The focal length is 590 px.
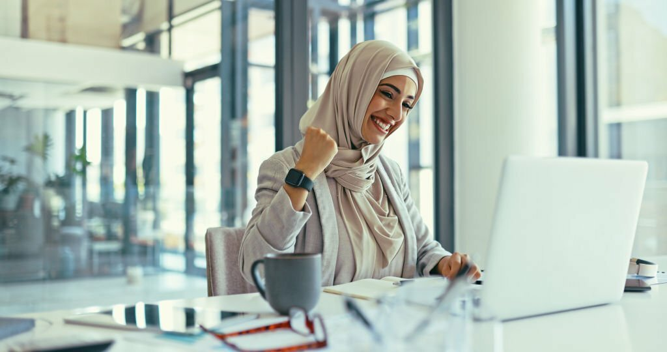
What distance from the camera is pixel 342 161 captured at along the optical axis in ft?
5.20

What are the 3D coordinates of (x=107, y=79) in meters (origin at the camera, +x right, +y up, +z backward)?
(-0.86, 0.37, -2.23)

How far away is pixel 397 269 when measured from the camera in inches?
61.9

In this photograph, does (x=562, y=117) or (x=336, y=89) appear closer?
(x=336, y=89)

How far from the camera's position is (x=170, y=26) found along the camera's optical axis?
7.71 ft

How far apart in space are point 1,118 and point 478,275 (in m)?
1.70

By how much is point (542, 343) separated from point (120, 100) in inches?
76.1

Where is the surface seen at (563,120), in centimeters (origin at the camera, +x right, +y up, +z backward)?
(125, 30, -319)

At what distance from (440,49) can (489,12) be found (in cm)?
30

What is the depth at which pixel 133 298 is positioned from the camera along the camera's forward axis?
7.67 ft

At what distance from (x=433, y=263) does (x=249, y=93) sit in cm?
124

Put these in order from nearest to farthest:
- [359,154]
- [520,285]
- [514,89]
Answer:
1. [520,285]
2. [359,154]
3. [514,89]

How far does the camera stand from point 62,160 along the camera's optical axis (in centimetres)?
213

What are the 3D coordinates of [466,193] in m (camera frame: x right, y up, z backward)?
(0.70, -0.09, -3.08)

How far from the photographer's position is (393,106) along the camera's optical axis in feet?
5.46

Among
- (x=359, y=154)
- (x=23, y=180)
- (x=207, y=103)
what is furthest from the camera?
(x=207, y=103)

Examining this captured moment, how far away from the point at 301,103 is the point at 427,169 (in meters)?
0.99

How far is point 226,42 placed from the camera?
245 centimetres

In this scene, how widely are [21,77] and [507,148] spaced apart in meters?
2.19

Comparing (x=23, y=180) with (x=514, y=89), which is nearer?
(x=23, y=180)

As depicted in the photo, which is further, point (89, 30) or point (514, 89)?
point (514, 89)

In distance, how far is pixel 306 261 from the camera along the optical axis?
0.84 m

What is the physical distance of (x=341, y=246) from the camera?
1.52 m
